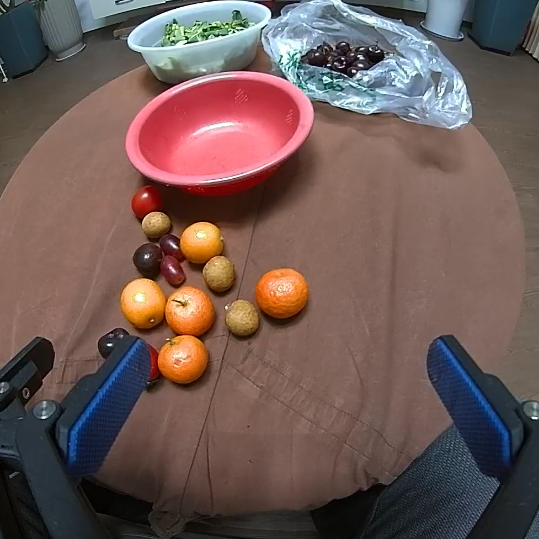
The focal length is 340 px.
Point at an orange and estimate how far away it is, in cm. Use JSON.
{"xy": [282, 291], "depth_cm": 23.8}
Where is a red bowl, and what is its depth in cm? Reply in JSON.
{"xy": [214, 134], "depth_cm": 38.6}
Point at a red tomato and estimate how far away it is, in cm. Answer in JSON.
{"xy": [147, 199], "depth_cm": 30.2}
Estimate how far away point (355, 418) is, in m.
0.215
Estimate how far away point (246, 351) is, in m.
0.246
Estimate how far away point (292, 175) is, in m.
0.346
